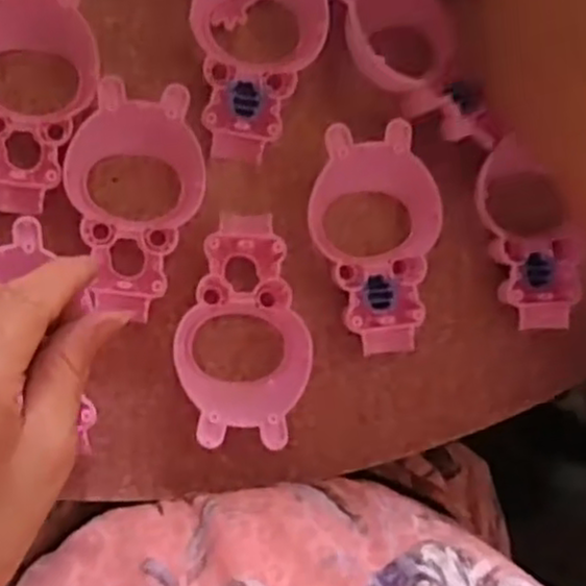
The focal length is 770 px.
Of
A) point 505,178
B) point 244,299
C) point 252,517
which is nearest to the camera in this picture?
point 252,517

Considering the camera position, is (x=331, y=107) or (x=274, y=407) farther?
(x=331, y=107)

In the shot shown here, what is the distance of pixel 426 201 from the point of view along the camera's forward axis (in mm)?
362

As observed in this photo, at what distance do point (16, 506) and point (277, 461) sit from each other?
0.146 metres

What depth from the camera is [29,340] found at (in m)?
0.235

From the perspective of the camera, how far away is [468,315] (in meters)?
0.385

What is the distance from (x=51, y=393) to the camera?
0.255 m

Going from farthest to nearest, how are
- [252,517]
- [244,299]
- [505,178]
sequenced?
1. [505,178]
2. [244,299]
3. [252,517]

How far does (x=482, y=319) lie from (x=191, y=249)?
0.477 feet

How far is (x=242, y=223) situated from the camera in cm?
34.6

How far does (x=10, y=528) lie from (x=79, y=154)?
16.4 centimetres

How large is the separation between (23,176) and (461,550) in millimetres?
232

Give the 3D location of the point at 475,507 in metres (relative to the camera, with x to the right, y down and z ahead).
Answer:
(0.102, 0.123, 0.451)

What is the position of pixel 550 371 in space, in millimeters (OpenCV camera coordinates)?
(122, 38, 388)

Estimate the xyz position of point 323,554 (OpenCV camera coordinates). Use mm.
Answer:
(11, 96, 282)

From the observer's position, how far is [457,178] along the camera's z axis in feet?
1.260

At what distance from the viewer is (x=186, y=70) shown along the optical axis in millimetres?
363

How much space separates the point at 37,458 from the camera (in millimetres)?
243

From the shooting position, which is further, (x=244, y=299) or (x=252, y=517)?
(x=244, y=299)

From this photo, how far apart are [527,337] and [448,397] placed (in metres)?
0.049

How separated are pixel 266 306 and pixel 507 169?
0.141 metres

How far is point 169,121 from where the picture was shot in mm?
332

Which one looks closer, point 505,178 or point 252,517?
point 252,517
